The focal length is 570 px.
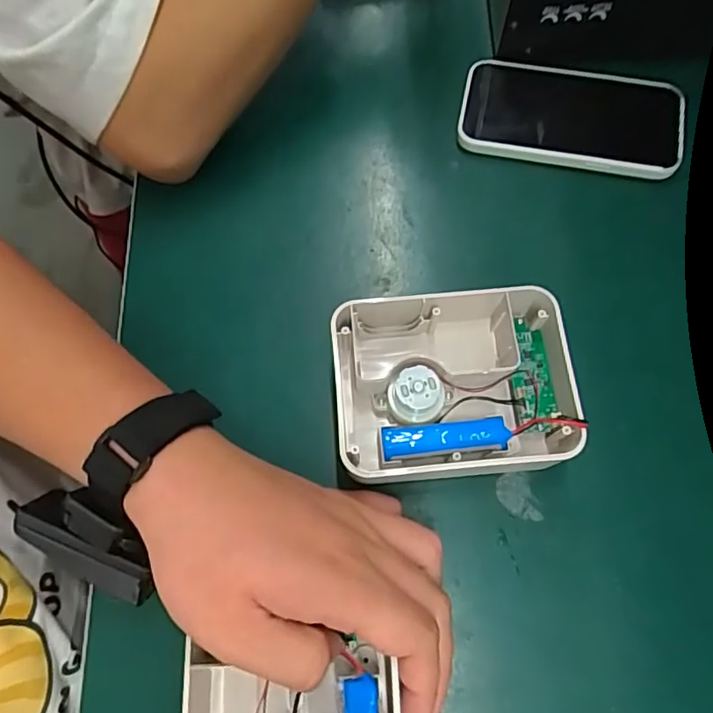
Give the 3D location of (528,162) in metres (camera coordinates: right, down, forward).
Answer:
(0.118, -0.134, 0.394)

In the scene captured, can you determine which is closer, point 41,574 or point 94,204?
point 41,574

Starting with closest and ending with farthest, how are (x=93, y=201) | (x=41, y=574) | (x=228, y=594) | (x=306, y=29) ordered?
(x=228, y=594) < (x=41, y=574) < (x=306, y=29) < (x=93, y=201)

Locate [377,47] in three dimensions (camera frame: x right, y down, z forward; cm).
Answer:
(1.6, -23.6, 43.8)

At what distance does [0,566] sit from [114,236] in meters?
0.564

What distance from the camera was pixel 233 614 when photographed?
0.233 metres

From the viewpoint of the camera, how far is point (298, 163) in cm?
40.4

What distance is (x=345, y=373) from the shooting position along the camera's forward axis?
34.0cm

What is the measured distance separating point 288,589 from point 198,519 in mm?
48

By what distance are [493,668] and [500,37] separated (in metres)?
0.402

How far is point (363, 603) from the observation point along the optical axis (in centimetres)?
24.2

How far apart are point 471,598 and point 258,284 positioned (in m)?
0.229

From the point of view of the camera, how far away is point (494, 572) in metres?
0.313

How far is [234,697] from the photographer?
294 millimetres

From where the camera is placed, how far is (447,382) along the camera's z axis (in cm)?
32.0

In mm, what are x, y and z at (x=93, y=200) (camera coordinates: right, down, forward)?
(-284, -168, 618)

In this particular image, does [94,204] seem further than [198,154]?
Yes

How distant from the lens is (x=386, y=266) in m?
0.374

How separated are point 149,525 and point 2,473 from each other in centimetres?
15.4

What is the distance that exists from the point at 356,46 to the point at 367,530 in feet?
1.205

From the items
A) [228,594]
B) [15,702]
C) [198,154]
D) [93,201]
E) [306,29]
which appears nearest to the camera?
[228,594]

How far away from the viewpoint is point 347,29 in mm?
452
